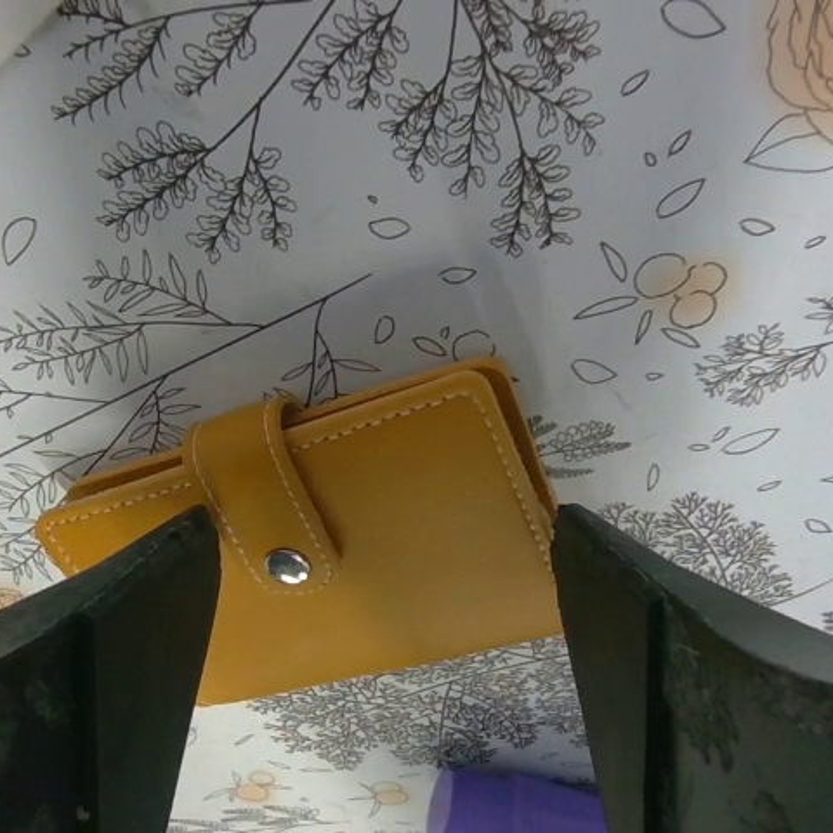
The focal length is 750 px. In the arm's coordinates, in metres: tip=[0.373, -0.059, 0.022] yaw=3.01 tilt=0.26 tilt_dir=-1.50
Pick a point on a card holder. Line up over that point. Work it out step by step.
Card holder: at (379, 498)
Spot straight below the gripper: (385, 511)
Error right in the image ≈ -0.001 m
Error up in the image ≈ 0.003 m
Image right, in the arm's axes = (cos(yaw), sin(yaw)) = (cos(3.01), sin(3.01)) = (-0.991, 0.131)
Image up, in the arm's axes = (-sin(yaw), cos(yaw)) = (-0.131, -0.991)
Move = error right · image right + error up · image up = -0.001 · (-0.991, 0.131) + 0.003 · (-0.131, -0.991) = (0.001, -0.003) m
Target = tip + move = (0.373, -0.059) + (0.001, -0.003) = (0.374, -0.062) m
Length of the move = √(0.001² + (-0.003)²) = 0.003 m
Lined up before the move (within 0.02 m)? 0.003 < 0.02, so yes
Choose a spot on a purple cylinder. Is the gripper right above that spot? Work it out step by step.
Purple cylinder: at (507, 797)
Spot straight below the gripper: (385, 511)
Error right in the image ≈ 0.035 m
Error up in the image ≈ -0.117 m
Image right, in the arm's axes = (cos(yaw), sin(yaw)) = (cos(3.01), sin(3.01)) = (-0.991, 0.131)
Image up, in the arm's axes = (-sin(yaw), cos(yaw)) = (-0.131, -0.991)
Move = error right · image right + error up · image up = 0.035 · (-0.991, 0.131) + (-0.117) · (-0.131, -0.991) = (-0.019, 0.121) m
Target = tip + move = (0.373, -0.059) + (-0.019, 0.121) = (0.354, 0.062) m
Length of the move = √((-0.019)² + 0.121²) = 0.122 m
Lined up (within 0.02 m)? 0.122 ≥ 0.02, so no
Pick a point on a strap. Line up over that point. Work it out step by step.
Strap: at (236, 455)
Spot straight below the gripper: (385, 511)
Error right in the image ≈ -0.028 m
Error up in the image ≈ 0.013 m
Image right, in the arm's axes = (cos(yaw), sin(yaw)) = (cos(3.01), sin(3.01)) = (-0.991, 0.131)
Image up, in the arm's axes = (-sin(yaw), cos(yaw)) = (-0.131, -0.991)
Move = error right · image right + error up · image up = -0.028 · (-0.991, 0.131) + 0.013 · (-0.131, -0.991) = (0.026, -0.017) m
Target = tip + move = (0.373, -0.059) + (0.026, -0.017) = (0.399, -0.076) m
Length of the move = √(0.026² + (-0.017)²) = 0.031 m
Lined up before the move (within 0.02 m)? 0.031 ≥ 0.02, so no
